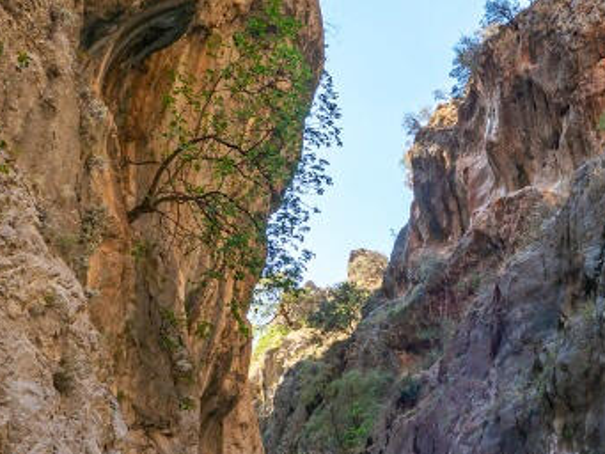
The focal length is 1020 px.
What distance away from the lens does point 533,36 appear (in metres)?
57.7

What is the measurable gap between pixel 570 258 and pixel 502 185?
20.2 meters

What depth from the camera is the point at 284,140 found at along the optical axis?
62.1 feet

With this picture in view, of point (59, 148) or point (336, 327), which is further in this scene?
point (336, 327)

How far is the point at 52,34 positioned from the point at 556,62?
1806 inches

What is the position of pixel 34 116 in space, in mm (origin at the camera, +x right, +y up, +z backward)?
(-3053, 1272, -12386)

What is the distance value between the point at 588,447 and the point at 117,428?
23.6 metres

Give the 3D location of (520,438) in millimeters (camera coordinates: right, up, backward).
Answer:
(8423, -8237, -38506)

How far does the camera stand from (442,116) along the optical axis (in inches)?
3071

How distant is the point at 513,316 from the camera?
144 feet

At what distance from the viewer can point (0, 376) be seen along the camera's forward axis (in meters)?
10.0

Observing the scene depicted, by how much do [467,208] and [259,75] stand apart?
47.9m

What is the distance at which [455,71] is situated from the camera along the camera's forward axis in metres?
73.3

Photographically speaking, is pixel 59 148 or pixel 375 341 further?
pixel 375 341

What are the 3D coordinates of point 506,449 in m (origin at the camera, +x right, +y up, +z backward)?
(8.02, -8.81, -39.27)

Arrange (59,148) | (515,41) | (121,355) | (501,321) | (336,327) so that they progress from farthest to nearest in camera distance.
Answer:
(336,327) > (515,41) > (501,321) > (121,355) > (59,148)

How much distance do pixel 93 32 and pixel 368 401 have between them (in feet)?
150

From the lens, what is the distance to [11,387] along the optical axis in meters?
10.2

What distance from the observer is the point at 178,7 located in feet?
59.5

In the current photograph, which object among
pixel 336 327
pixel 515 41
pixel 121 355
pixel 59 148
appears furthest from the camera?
pixel 336 327

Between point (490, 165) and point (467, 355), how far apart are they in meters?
16.8

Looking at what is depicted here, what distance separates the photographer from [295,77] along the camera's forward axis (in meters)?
18.9

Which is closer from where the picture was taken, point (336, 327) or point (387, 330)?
point (387, 330)
